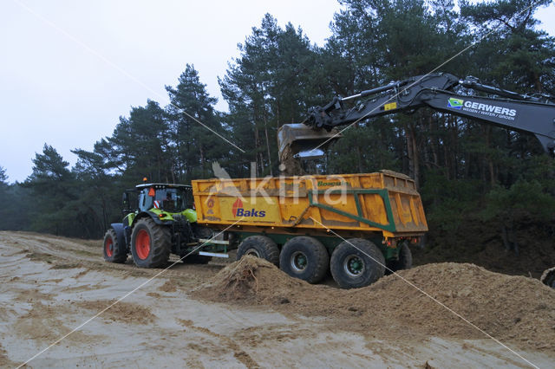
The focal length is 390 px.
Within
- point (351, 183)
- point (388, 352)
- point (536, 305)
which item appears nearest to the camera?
point (388, 352)

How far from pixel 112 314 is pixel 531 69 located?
1712 cm

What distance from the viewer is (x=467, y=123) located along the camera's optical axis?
22641mm

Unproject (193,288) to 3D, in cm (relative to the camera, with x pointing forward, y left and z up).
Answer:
(740, 158, -196)

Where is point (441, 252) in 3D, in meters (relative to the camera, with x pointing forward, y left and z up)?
(17.16, -7.21, -2.99)

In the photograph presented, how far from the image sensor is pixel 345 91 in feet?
67.6

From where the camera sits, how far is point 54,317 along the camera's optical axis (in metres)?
5.30

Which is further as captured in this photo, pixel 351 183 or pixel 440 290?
pixel 351 183

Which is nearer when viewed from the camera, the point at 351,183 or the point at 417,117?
the point at 351,183

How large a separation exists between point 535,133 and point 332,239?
4.17m

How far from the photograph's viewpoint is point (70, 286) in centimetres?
774

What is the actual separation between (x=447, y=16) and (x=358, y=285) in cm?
1755

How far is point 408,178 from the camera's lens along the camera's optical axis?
846cm

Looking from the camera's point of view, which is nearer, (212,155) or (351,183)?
(351,183)

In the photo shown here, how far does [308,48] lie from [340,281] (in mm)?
19065

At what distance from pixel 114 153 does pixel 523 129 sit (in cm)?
4032

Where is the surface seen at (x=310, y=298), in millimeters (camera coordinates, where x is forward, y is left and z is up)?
(6102, -508, -1780)

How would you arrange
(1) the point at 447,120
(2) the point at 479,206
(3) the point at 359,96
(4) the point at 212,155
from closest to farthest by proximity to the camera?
(3) the point at 359,96, (2) the point at 479,206, (1) the point at 447,120, (4) the point at 212,155

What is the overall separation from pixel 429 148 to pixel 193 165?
2093 centimetres

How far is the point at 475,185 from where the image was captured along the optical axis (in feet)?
58.2

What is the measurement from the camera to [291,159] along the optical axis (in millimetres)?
9703

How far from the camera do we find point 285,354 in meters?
3.87

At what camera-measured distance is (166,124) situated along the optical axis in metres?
36.4
